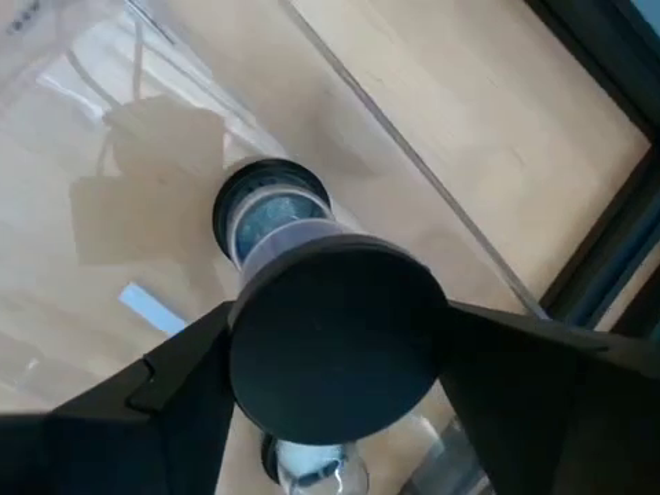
[INFO] range delta pixel (620, 102) minus the short black cylinder near (333, 337) (millimeters): 138
[INFO] pixel (146, 220) depth value (millimeters): 174
[INFO] camera range to pixel (300, 121) (millimeters): 185
